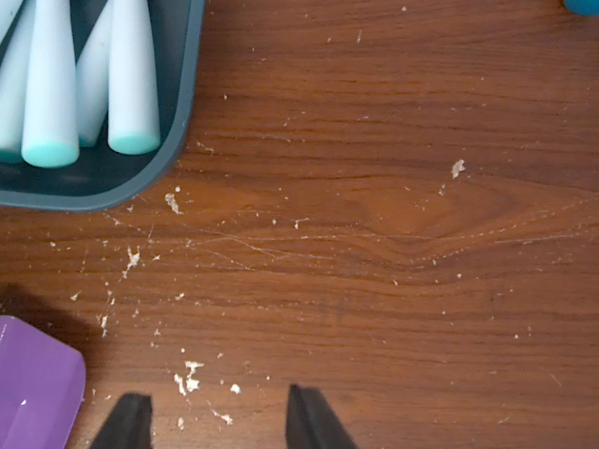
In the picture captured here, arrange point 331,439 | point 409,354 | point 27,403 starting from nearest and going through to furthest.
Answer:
1. point 331,439
2. point 27,403
3. point 409,354

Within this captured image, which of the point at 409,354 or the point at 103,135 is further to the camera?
the point at 409,354

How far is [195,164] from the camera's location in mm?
249

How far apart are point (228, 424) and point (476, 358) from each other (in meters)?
0.135

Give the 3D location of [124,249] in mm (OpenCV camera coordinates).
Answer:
(-100, 14, 241)

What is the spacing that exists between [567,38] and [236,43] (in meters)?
0.191

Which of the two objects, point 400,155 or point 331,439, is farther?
point 400,155

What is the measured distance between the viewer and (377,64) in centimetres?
26.8

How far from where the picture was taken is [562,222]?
0.922ft

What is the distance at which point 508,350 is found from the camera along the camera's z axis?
0.272m

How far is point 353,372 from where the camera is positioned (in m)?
0.258

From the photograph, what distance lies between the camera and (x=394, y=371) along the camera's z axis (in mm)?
262

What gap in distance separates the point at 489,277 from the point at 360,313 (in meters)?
0.072

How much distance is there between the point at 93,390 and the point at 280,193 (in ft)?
0.481

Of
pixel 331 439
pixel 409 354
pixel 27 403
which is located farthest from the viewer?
pixel 409 354

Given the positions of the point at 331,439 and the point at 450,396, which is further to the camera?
the point at 450,396

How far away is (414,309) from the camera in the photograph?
26.5 cm

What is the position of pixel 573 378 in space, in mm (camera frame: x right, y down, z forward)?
(135, 72, 277)

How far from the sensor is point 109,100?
201 millimetres

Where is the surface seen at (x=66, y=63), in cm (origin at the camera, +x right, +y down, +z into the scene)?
(-11.7, -7.6, 19.6)

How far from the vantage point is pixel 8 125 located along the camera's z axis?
19.8 centimetres

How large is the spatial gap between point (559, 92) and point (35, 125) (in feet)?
0.942

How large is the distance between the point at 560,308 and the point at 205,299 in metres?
0.189
